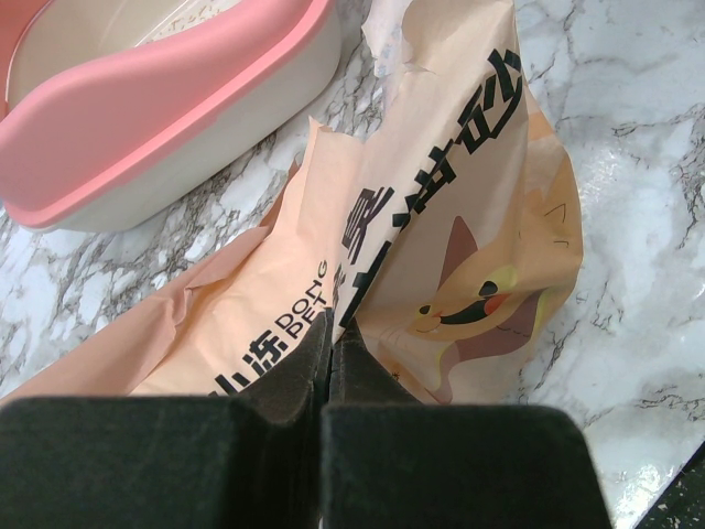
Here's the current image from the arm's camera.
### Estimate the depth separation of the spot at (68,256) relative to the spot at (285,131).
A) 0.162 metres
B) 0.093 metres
B

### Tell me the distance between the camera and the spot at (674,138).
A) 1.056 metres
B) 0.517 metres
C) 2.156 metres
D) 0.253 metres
D

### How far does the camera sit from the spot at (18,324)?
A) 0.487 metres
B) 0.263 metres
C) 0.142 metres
A

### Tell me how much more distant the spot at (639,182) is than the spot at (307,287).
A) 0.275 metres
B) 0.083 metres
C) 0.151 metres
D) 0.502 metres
B

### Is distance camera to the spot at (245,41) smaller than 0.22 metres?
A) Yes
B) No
B

